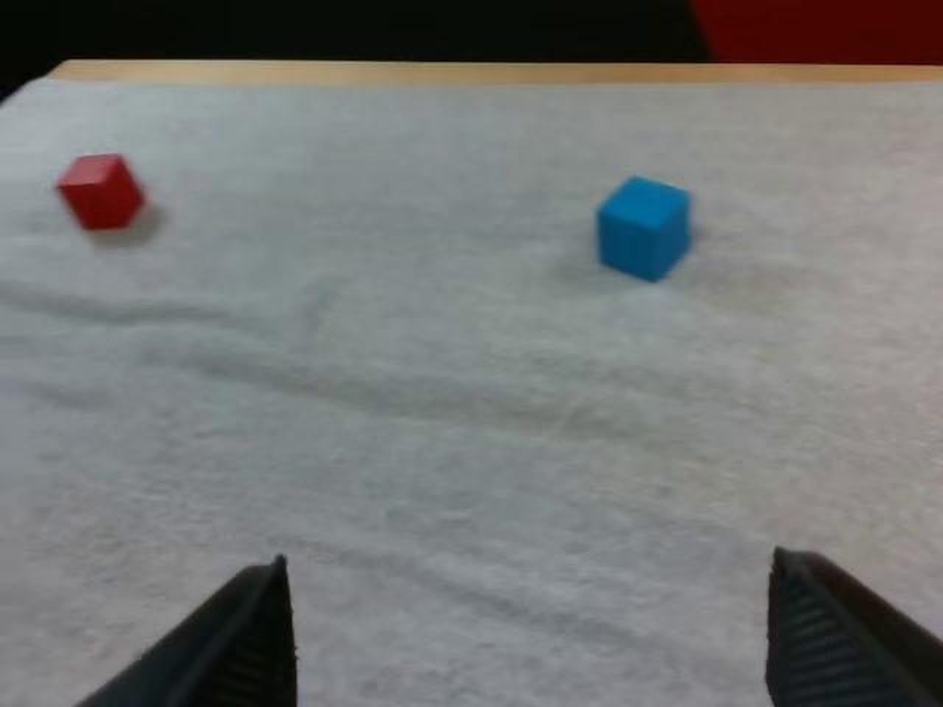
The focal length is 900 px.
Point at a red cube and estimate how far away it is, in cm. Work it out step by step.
Pixel: (103, 195)
Edges: (81, 158), (121, 227)
Apparent span = sqrt((121 - 81)**2 + (227 - 158)**2) = 80 px
True span ~ 5.8 cm
Depth = focal length * true span / apparent span = 900 * 5.8 / 80 = 65.2 cm
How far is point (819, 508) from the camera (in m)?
0.394
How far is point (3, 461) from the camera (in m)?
0.501
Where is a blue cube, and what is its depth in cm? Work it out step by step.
Pixel: (643, 224)
Edges: (642, 277), (645, 180)
Apparent span = sqrt((645 - 642)**2 + (277 - 180)**2) = 97 px
True span ~ 5.7 cm
Depth = focal length * true span / apparent span = 900 * 5.7 / 97 = 52.9 cm
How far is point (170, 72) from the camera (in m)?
0.844
